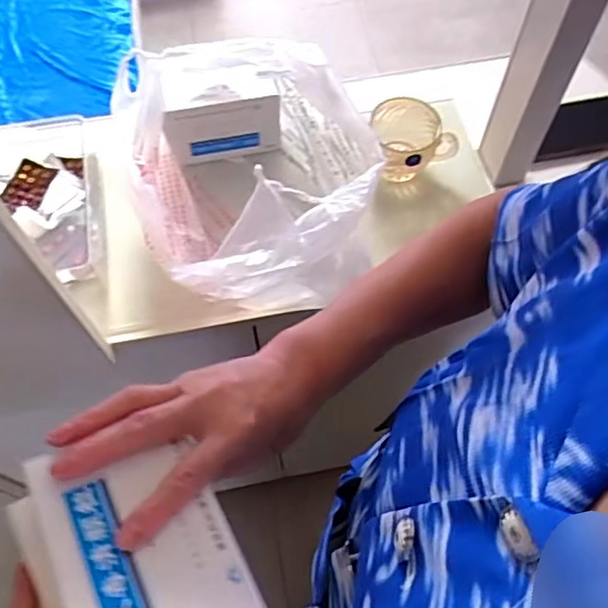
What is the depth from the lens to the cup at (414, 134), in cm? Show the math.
Opposite edges: (377, 140), (458, 140)
True size parallel to the image plane ≈ 9.1 cm
Apparent size = 458 - 377 = 81 px
Focal length ≈ 620 px
Depth = focal length × true size / apparent size = 620 × 9.1 / 81 = 69.7 cm
